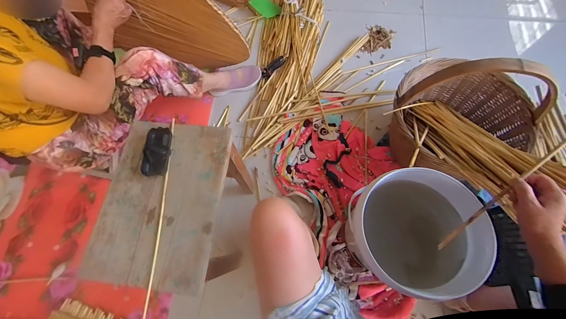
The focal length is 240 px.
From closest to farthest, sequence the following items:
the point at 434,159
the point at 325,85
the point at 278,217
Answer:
the point at 278,217
the point at 434,159
the point at 325,85

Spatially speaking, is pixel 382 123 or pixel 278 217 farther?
pixel 382 123

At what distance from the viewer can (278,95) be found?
107.4 cm

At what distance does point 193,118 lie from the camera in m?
1.262

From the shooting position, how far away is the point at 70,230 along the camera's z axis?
36.37 inches

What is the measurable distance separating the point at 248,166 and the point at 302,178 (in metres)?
0.230

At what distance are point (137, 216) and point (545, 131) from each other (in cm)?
143.8

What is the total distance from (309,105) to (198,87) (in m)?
0.471

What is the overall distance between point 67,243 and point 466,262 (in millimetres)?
1320

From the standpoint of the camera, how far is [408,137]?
2.354 feet

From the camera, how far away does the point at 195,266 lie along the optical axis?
45.7 cm

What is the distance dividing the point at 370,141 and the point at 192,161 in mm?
724

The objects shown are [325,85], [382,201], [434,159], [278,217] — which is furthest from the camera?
[325,85]

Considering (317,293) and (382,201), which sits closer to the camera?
(317,293)

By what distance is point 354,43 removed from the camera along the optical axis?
3.863 ft

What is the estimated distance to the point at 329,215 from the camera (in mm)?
882

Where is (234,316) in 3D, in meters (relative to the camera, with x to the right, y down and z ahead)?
(-0.166, 0.537, 0.817)

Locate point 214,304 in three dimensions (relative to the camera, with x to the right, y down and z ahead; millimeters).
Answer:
(-236, 501, 825)

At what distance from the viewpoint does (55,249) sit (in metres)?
0.926

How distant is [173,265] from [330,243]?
21.54 inches

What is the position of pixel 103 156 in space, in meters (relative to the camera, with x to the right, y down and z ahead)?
(-0.617, -0.012, 0.819)

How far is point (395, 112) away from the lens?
2.507 ft

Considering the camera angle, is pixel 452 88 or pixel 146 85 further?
pixel 452 88
